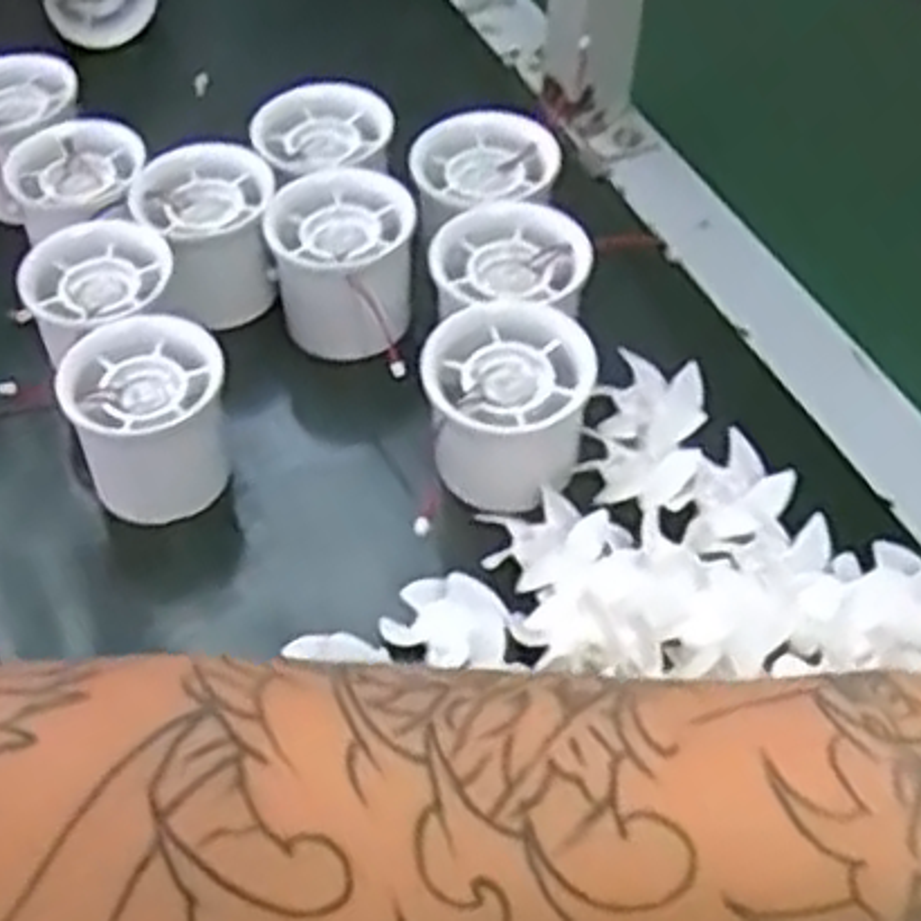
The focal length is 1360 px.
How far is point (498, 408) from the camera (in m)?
0.447
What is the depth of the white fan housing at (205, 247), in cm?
54.2
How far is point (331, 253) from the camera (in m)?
0.506
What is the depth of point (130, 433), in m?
0.460
